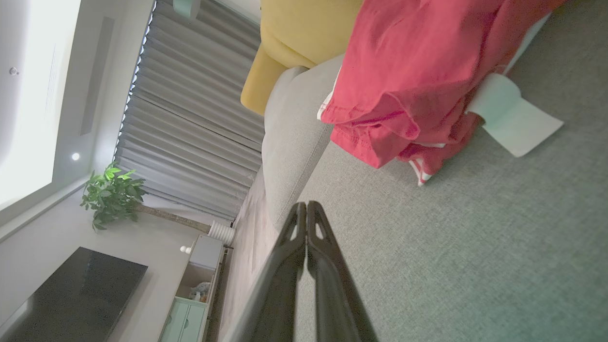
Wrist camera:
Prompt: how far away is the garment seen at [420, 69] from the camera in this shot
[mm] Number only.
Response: 140

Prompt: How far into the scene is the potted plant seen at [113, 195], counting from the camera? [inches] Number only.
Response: 111.9

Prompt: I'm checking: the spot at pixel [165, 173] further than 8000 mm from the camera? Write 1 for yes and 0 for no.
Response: 0

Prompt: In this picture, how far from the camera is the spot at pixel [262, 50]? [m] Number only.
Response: 2.555

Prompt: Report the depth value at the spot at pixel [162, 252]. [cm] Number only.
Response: 286.2

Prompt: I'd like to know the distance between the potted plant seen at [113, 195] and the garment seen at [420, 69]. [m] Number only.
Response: 3.627

